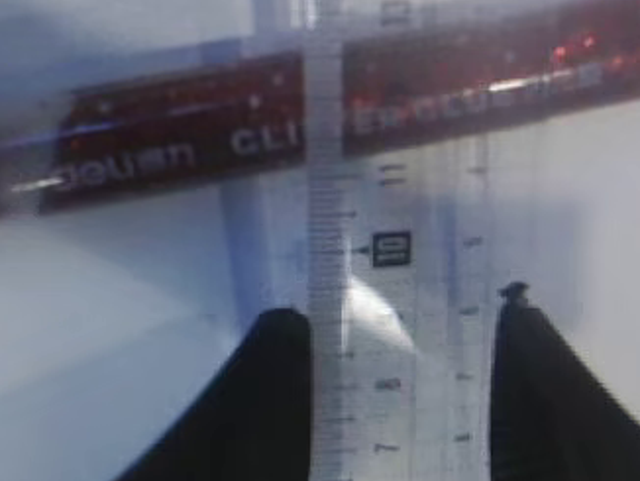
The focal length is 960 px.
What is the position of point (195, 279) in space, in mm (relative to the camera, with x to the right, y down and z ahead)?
(-16, 5, 129)

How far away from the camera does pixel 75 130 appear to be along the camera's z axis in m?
0.11

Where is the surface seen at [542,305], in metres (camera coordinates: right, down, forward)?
(0.031, 0.009, 0.136)

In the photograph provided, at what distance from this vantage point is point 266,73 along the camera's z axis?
111mm

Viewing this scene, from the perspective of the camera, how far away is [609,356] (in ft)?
0.46

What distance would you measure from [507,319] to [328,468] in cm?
3.5

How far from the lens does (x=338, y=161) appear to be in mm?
116

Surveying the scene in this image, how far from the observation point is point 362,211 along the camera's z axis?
0.12 meters

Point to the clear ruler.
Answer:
(395,79)

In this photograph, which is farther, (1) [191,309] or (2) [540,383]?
(1) [191,309]

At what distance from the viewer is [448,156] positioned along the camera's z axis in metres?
0.12

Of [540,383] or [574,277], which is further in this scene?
[574,277]

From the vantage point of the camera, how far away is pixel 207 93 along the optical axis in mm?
110

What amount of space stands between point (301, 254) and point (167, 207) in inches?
0.71

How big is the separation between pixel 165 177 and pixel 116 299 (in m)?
0.02

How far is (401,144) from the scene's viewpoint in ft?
0.38

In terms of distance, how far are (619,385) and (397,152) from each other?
0.05 m

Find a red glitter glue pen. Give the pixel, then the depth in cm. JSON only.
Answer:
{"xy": [348, 106], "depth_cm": 11.1}
